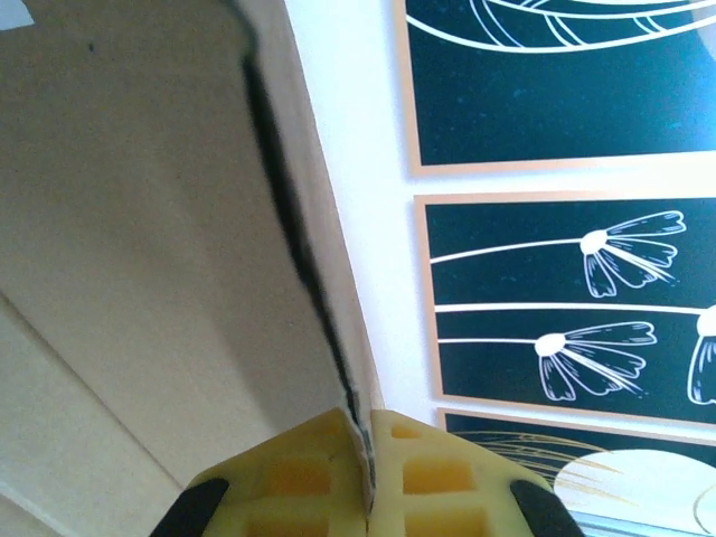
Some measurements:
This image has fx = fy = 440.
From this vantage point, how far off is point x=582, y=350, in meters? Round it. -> About 0.52 m.
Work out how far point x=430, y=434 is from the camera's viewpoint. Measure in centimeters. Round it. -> About 8 cm.
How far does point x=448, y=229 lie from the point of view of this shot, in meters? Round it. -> About 0.47 m.
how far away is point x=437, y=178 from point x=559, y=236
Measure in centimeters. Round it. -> About 14 cm.
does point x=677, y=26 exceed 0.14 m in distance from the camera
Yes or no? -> Yes.
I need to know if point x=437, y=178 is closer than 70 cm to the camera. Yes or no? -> Yes.
